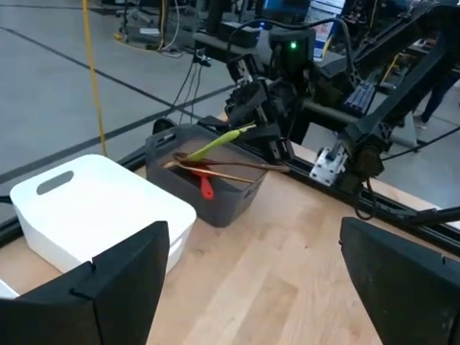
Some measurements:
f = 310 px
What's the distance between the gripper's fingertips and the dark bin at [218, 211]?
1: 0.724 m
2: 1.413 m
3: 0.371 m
3

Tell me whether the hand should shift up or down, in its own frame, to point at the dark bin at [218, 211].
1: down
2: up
1

